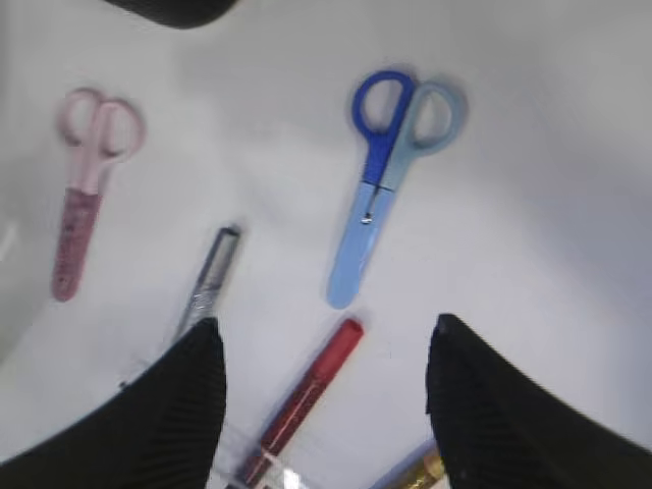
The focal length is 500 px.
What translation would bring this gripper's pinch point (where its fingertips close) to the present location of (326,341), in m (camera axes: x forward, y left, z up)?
(0.152, 0.000, -0.038)

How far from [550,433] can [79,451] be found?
65mm

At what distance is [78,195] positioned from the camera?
11.47 inches

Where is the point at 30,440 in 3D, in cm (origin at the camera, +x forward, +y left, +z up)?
(33.3, 19.7, -14.2)

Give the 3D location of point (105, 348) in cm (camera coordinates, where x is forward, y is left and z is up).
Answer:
(30.7, 13.6, -7.5)

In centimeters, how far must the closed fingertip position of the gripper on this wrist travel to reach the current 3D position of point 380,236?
14.1

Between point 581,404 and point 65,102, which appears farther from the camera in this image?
point 65,102

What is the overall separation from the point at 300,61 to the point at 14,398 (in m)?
0.284

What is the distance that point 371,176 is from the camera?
0.247 m

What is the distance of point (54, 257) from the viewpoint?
30.7 cm

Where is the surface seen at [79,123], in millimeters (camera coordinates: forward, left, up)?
(289, 142, 58)

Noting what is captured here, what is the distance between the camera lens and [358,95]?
24.8 cm

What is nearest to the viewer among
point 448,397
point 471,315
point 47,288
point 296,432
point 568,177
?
point 448,397

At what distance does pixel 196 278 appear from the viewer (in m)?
0.286

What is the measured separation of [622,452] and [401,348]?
0.201 meters

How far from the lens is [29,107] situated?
0.976ft

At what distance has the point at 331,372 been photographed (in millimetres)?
263

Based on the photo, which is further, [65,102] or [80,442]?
[65,102]

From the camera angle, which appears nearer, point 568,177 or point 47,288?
point 568,177

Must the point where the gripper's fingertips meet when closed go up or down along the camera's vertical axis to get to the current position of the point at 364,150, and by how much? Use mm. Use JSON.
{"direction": "up", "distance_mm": 64}

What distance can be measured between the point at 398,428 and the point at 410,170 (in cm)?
13.9

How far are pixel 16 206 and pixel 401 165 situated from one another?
0.236m

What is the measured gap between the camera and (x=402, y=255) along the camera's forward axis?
0.842 ft

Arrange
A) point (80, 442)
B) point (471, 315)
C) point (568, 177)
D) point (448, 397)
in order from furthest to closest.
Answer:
point (471, 315)
point (568, 177)
point (448, 397)
point (80, 442)

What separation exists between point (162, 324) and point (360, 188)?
14.4 cm

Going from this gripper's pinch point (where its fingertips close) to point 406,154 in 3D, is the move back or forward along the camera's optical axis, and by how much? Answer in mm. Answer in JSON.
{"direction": "forward", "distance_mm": 121}

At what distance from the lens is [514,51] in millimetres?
231
